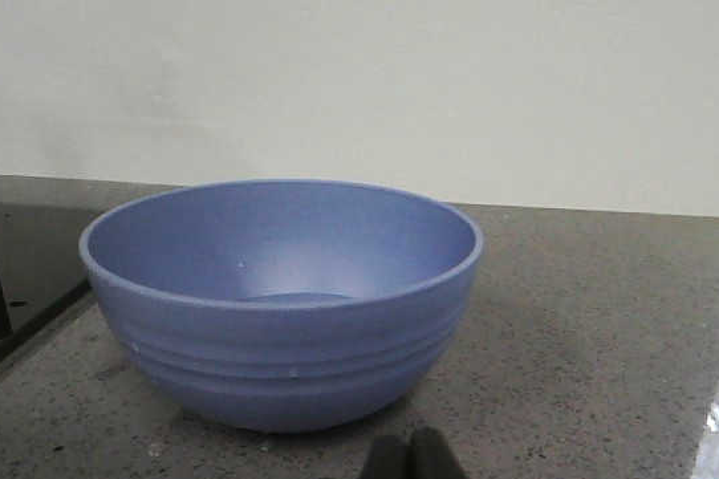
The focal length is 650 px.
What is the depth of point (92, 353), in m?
0.304
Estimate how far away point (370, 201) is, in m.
0.319
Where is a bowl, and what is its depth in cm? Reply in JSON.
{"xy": [227, 288], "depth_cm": 31.8}
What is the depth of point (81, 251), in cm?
22.0
